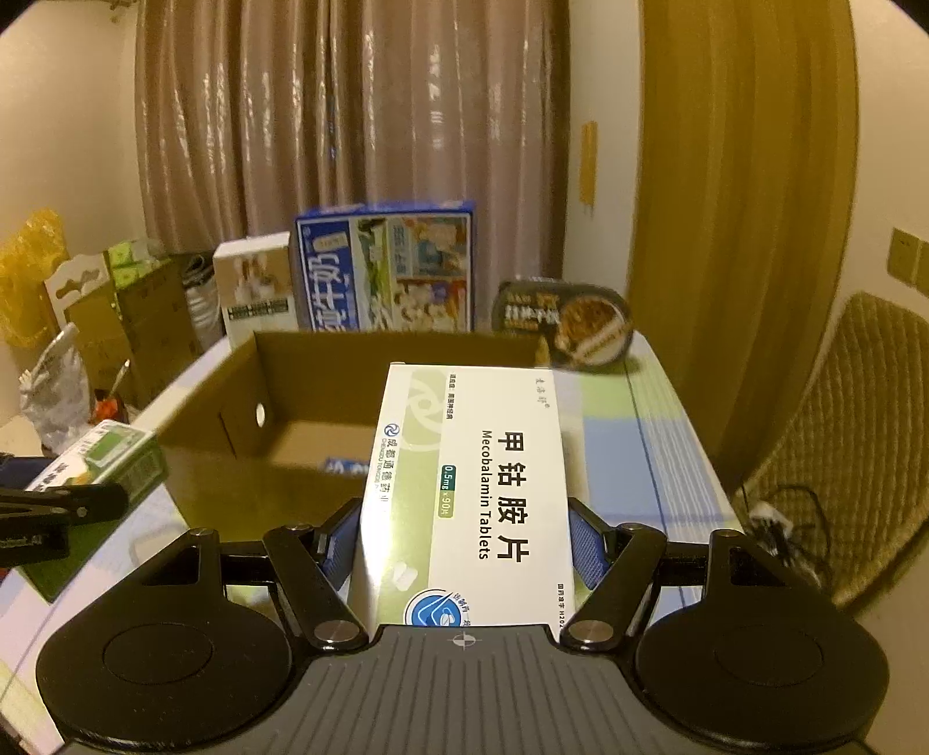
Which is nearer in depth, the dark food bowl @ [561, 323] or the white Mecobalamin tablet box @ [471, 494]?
white Mecobalamin tablet box
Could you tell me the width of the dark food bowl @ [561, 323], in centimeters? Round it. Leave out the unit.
12
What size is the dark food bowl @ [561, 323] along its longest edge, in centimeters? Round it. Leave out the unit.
21
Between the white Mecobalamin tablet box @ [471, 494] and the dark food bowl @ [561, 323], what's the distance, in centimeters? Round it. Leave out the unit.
51
